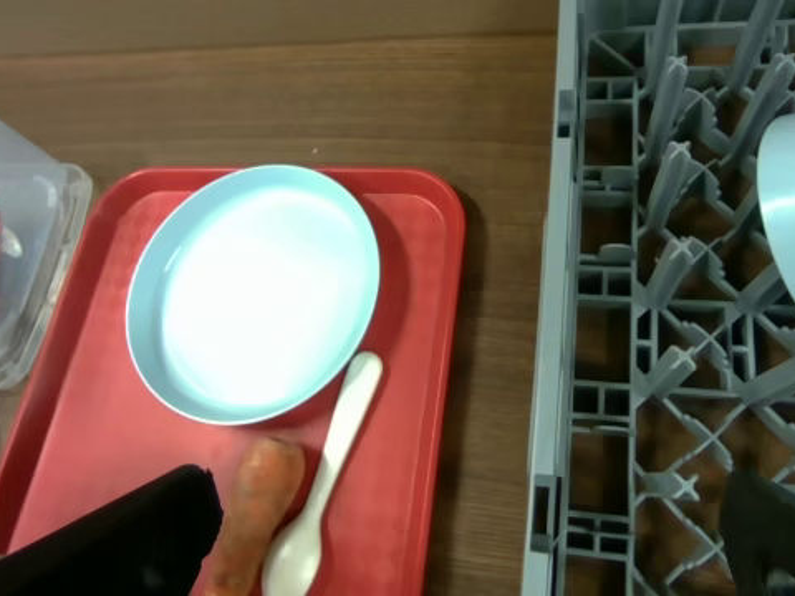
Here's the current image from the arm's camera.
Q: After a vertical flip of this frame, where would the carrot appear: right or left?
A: Left.
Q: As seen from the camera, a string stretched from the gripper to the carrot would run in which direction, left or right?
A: Left.
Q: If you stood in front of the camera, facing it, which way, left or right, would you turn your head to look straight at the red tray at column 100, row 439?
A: Right.
